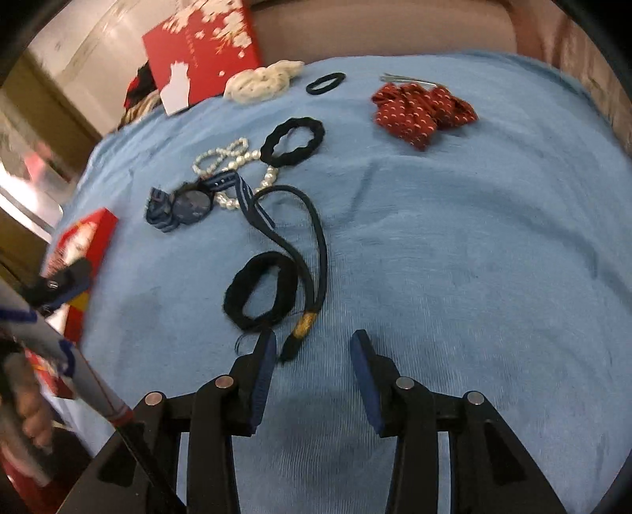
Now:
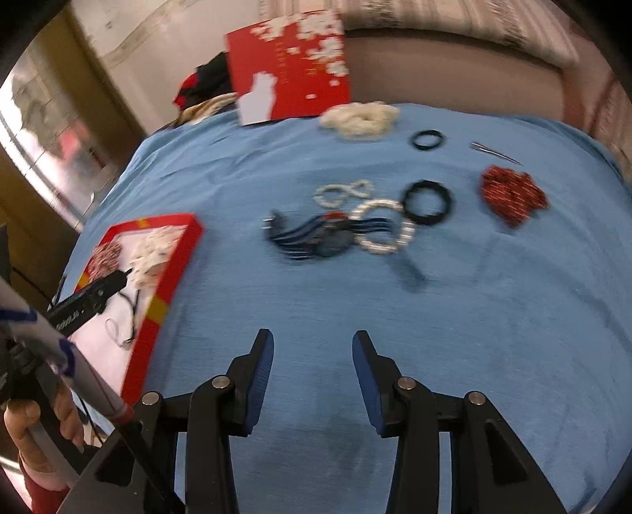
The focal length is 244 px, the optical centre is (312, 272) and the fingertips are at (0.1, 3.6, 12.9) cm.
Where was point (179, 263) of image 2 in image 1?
[95, 255]
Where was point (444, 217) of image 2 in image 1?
[313, 153]
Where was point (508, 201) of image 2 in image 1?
[403, 116]
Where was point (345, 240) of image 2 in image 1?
[200, 202]
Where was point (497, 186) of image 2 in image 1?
[390, 104]
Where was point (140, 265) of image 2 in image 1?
[68, 262]
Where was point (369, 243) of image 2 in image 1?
[226, 199]
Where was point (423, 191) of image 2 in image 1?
[292, 132]
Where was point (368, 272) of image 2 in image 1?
[221, 231]
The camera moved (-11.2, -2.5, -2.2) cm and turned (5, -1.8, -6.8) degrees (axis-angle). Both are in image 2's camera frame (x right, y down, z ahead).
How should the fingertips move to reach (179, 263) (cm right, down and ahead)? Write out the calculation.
In image 1: (95, 255)
Lens distortion: too large to triangulate
Depth ≈ 25.4 cm
Right of the camera ≈ -15.4 cm
Down from the camera ≈ -1.1 cm
Offset = (right, down, depth) - fingertips = (-15.4, -1.1, 25.4) - (0.1, 3.6, 12.9) = (-15.5, -4.7, 12.5) cm
Between the fingers? no
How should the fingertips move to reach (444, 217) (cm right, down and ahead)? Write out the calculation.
In image 1: (313, 153)
Lens distortion: too large to triangulate
Depth ≈ 20.5 cm
Right of the camera ≈ 12.8 cm
Down from the camera ≈ -5.3 cm
Offset = (right, down, depth) - fingertips = (12.8, -5.3, 20.5) - (0.1, 3.6, 12.9) = (12.7, -8.9, 7.6) cm
Between the fingers? no
